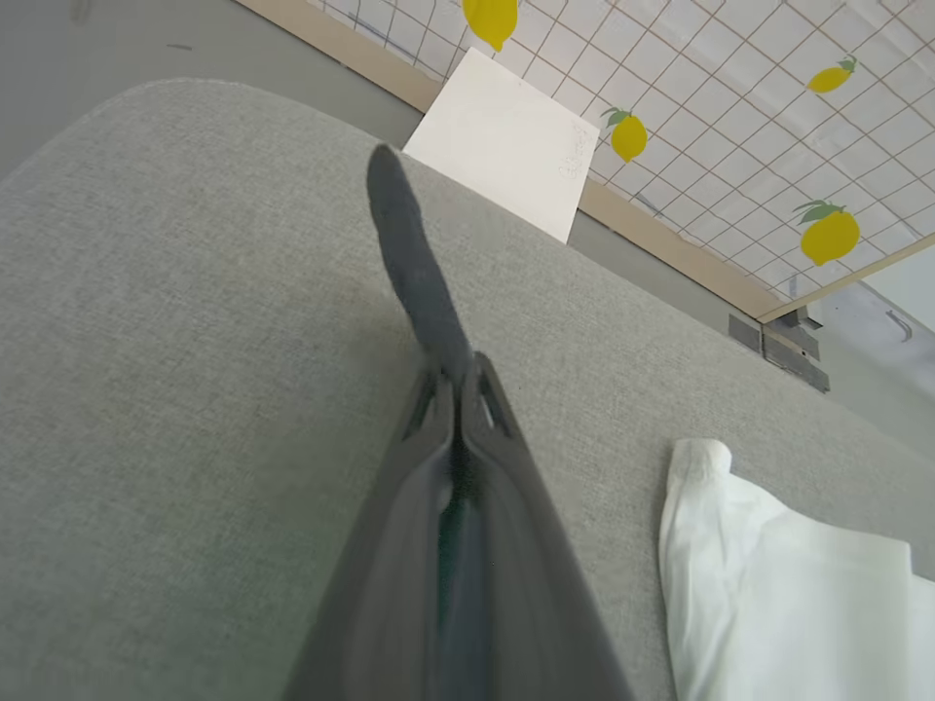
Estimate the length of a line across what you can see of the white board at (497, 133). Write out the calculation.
True size ≈ 21.9 cm
Edge pixels: (436, 99), (584, 182)
Size in pixels = √((584 - 436)² + (182 - 99)²) = 170 px
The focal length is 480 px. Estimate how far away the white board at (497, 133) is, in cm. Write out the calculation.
Distance = focal length × true size / size in pixels = 480 × 21.9 / 170 = 61.8 cm
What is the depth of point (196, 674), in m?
0.140
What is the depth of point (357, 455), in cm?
18.0
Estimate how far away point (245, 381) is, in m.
0.181
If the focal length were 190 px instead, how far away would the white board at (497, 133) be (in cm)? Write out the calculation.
Distance = focal length × true size / size in pixels = 190 × 21.9 / 170 = 24.5 cm
